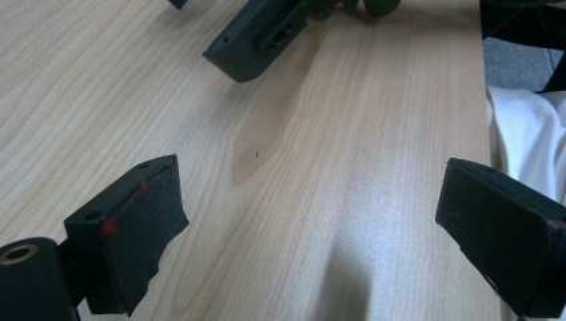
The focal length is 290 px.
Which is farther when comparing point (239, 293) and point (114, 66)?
point (114, 66)

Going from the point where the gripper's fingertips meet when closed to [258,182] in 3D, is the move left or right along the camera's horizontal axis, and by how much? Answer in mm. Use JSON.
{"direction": "left", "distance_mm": 22}

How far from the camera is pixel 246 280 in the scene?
0.386ft

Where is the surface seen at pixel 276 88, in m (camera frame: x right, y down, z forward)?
(-0.004, -0.043, 0.174)

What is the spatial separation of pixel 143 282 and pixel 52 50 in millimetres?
176

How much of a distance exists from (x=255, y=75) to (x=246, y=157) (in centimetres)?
4.1

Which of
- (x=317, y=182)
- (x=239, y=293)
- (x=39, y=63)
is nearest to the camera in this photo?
(x=239, y=293)

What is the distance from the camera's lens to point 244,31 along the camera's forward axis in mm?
112

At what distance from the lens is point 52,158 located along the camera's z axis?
5.34 inches

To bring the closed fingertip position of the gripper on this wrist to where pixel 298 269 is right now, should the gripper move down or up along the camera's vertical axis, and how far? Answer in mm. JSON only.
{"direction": "down", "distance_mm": 38}

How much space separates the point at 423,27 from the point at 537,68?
115.0 centimetres

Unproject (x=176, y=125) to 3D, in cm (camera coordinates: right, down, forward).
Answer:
(-5.6, -1.9, 15.3)

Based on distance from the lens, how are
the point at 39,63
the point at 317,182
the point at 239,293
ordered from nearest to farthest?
the point at 239,293, the point at 317,182, the point at 39,63

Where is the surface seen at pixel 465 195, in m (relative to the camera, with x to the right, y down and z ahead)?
(0.054, 0.010, 0.085)

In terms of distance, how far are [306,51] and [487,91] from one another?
0.432ft

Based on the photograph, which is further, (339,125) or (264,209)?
(339,125)

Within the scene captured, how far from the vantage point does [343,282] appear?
12.1 cm

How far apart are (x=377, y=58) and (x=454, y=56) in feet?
0.202

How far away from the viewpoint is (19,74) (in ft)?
0.522

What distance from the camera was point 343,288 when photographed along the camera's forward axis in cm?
12.0

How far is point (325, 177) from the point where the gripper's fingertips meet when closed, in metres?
0.035

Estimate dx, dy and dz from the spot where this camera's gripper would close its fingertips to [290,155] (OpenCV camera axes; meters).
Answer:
(-0.006, -0.010, 0.037)

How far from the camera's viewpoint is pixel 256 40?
0.116 m

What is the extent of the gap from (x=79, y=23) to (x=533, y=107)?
308 mm

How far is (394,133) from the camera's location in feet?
0.546

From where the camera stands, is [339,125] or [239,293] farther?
[339,125]

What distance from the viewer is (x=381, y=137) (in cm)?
16.4
